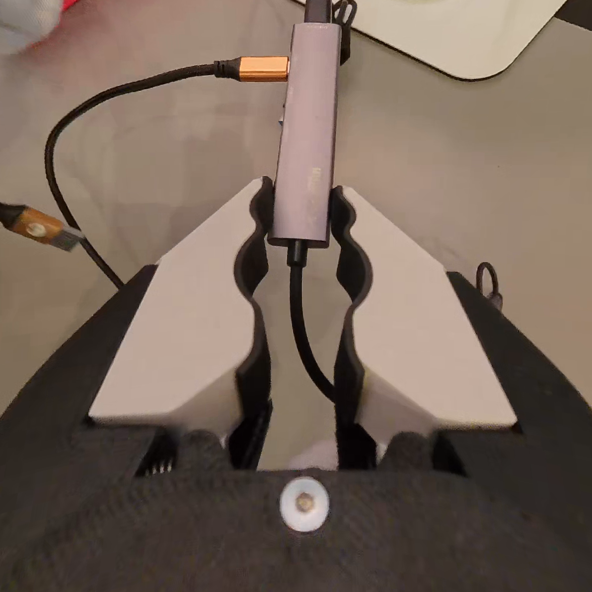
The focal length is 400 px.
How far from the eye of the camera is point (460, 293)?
88 mm

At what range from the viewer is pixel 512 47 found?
0.26 meters

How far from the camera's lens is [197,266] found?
0.09 meters

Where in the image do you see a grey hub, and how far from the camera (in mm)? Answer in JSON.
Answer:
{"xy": [309, 123], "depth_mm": 142}

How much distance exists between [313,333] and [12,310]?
0.787ft

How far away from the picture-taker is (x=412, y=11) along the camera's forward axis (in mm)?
286

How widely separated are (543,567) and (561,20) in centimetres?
35.2

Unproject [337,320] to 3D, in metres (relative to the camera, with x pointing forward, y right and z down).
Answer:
(0.259, 0.026, 0.013)

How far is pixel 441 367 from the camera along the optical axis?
74 mm

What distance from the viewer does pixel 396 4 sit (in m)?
0.29

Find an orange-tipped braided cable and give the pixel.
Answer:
[263, 69]

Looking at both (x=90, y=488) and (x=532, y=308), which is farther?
(x=532, y=308)

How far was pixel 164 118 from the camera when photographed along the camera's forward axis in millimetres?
329

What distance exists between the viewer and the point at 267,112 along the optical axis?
30.4 centimetres

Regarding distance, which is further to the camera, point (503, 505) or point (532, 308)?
point (532, 308)

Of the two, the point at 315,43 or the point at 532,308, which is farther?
the point at 532,308

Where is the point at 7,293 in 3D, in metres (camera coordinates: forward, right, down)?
(0.328, -0.229, -0.006)

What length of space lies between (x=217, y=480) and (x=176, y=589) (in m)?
0.01

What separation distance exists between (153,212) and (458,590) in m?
0.31
